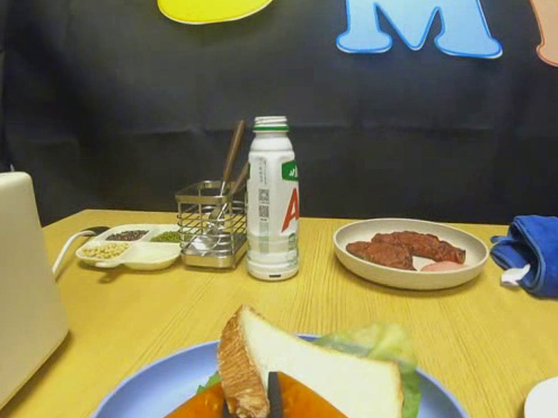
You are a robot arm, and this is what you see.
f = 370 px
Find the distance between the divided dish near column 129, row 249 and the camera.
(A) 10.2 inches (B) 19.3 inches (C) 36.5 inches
(B)

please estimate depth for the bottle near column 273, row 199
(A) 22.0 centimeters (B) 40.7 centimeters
(B)

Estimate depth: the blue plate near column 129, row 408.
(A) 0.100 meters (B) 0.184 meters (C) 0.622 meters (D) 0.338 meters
(B)

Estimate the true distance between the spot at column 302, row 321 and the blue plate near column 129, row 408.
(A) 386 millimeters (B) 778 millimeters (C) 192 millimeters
(C)

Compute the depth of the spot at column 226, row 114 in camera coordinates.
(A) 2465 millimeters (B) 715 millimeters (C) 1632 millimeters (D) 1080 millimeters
(B)

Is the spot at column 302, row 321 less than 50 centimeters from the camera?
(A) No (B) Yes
(B)

